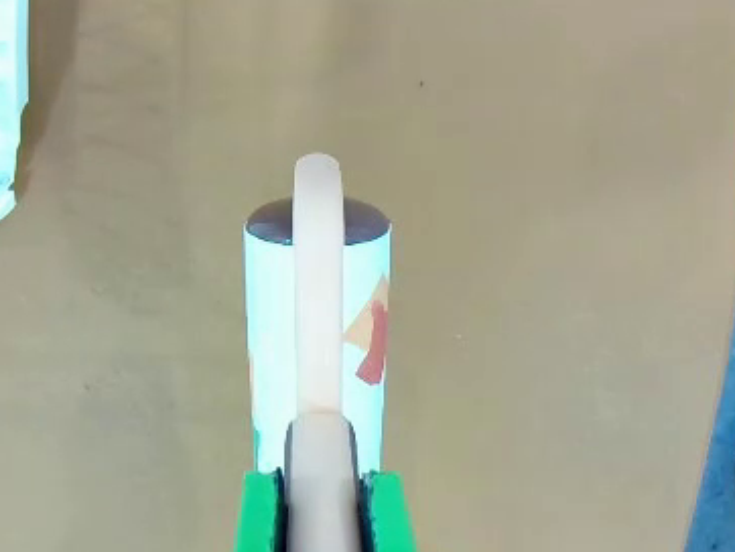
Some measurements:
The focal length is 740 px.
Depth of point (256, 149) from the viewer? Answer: 35.3 centimeters
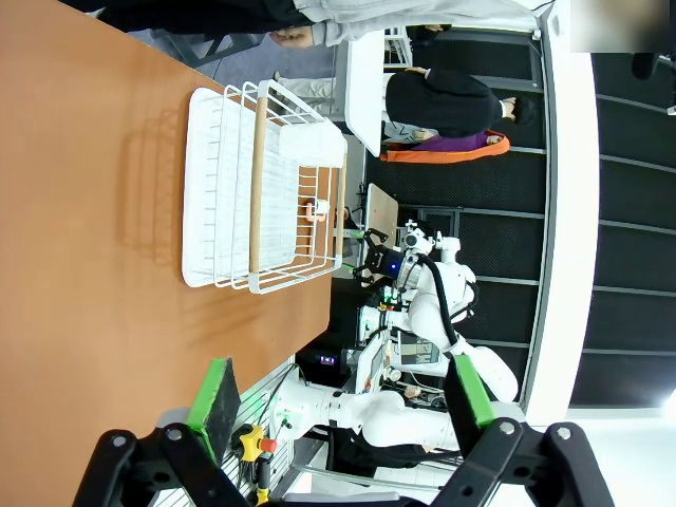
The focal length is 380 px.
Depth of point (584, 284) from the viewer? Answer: 302.3 centimeters
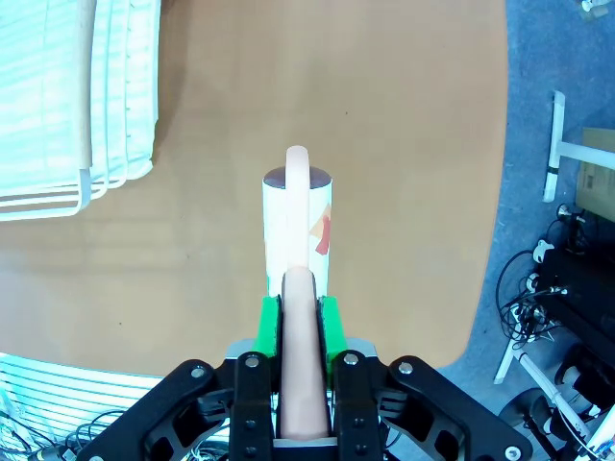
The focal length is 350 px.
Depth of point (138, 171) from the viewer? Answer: 31.8 centimeters
